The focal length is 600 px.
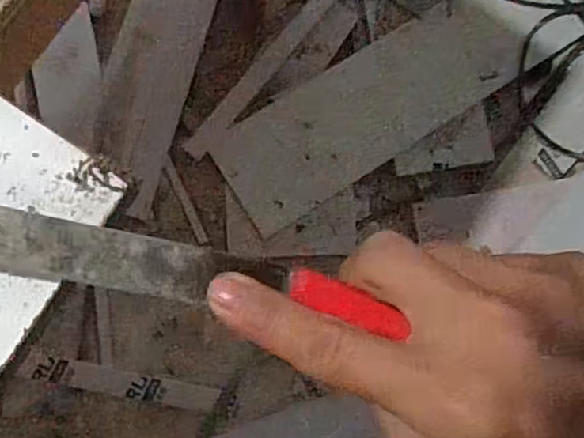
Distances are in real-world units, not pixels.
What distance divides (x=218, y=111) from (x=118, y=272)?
32.39 inches

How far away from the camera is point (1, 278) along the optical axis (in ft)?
0.68

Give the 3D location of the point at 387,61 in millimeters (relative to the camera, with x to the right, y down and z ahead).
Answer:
(163, -271, 1049)

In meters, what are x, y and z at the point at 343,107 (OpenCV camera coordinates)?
(0.088, -0.191, 1.044)

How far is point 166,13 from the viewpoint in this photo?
3.300 ft

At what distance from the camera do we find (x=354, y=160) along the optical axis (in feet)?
3.38

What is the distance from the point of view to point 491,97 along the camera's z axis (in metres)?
1.06

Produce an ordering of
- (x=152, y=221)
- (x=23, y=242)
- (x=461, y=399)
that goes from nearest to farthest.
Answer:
(x=461, y=399)
(x=23, y=242)
(x=152, y=221)

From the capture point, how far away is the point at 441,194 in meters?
1.03

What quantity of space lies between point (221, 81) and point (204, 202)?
20.6 cm

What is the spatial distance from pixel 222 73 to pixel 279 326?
864 millimetres

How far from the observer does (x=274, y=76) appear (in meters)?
1.01

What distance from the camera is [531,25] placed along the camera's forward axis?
42.53 inches

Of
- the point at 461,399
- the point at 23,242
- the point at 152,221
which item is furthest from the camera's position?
the point at 152,221

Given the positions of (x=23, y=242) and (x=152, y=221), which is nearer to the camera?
(x=23, y=242)

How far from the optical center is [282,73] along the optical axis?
1018mm

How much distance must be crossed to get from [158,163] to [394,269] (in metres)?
0.85

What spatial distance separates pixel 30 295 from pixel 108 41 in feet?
2.85

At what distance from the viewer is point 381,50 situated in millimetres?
1049

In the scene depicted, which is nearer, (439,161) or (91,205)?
(91,205)

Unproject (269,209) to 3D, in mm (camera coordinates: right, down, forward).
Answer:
(-38, -17, 1014)

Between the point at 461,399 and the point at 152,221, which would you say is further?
the point at 152,221

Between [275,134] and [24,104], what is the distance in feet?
1.38
